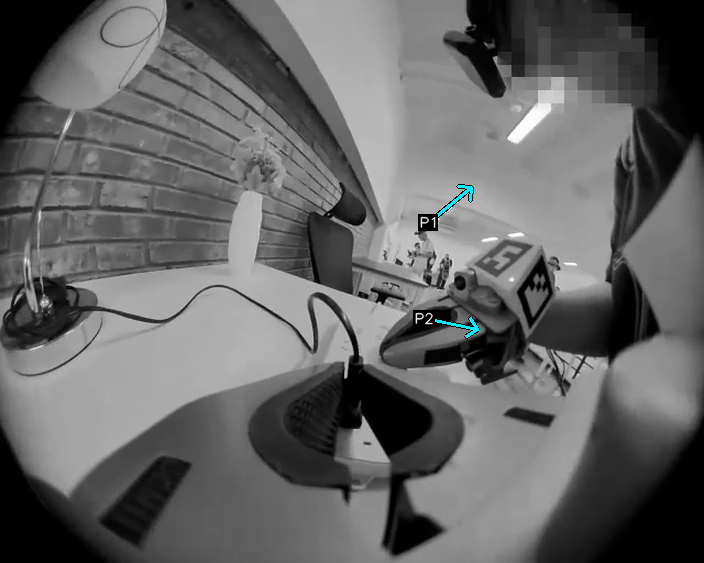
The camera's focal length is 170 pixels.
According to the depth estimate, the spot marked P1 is 229.8 cm from the camera.
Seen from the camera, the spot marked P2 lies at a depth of 12.7 cm.
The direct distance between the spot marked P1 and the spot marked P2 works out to 339.5 cm.
